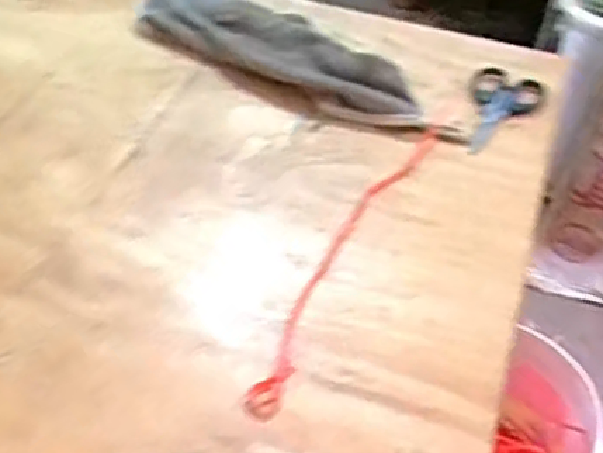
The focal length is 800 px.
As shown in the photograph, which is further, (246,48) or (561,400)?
(561,400)

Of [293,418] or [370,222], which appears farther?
[370,222]

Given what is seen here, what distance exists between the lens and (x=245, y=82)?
0.69 m

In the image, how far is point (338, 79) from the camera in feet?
2.18

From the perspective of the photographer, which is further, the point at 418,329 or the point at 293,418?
the point at 418,329

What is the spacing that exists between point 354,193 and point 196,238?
12.5cm

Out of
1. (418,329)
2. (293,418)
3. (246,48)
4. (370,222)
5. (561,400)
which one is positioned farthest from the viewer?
(561,400)

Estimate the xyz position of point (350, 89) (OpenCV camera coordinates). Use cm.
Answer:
(4.0, -11.1, 65.0)

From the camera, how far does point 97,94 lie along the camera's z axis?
67.0 cm

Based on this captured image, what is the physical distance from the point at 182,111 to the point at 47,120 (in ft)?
0.35

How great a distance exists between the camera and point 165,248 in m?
0.55

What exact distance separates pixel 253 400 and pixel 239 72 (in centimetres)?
32.5

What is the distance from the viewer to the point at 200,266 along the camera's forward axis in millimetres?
540

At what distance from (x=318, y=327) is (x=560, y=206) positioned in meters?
0.83

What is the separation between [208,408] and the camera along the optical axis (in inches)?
18.14

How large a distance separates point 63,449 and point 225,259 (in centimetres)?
16.6

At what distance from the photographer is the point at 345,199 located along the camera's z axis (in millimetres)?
597

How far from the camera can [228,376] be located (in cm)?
47.7

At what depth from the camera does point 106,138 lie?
0.63 metres

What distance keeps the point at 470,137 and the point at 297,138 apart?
0.465 feet

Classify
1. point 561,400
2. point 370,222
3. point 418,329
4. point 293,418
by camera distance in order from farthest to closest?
point 561,400
point 370,222
point 418,329
point 293,418

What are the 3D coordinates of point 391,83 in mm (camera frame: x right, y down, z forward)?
(74, -118, 662)

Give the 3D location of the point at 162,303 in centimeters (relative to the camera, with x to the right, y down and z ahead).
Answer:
(-9.0, 4.9, 51.5)
